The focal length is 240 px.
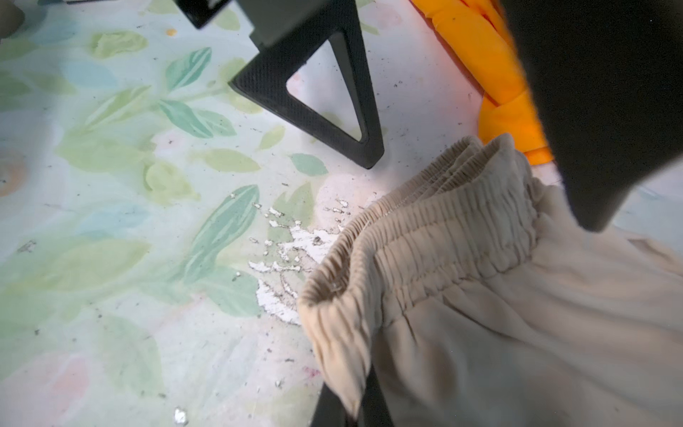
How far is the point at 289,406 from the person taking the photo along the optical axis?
4.61 inches

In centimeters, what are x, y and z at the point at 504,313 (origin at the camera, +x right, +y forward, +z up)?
(8.7, 13.2, -4.7)

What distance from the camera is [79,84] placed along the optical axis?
16.6cm

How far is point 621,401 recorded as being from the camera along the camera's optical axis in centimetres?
13.0

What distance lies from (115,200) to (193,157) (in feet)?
0.157

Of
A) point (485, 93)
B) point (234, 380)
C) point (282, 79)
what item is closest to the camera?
point (282, 79)

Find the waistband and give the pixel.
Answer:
(443,228)

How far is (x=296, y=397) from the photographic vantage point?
0.389 ft

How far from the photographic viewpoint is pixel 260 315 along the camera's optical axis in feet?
0.425

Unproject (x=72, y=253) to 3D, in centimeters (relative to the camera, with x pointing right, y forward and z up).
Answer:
(-14.6, 12.8, -1.6)

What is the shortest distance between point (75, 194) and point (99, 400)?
0.347ft

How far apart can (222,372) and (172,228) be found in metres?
0.080

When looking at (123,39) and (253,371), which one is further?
(123,39)

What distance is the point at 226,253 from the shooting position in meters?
0.139

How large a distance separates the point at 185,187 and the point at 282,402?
127mm

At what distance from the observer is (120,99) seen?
16.6cm

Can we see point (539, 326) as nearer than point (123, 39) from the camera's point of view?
Yes

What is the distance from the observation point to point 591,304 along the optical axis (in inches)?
5.53
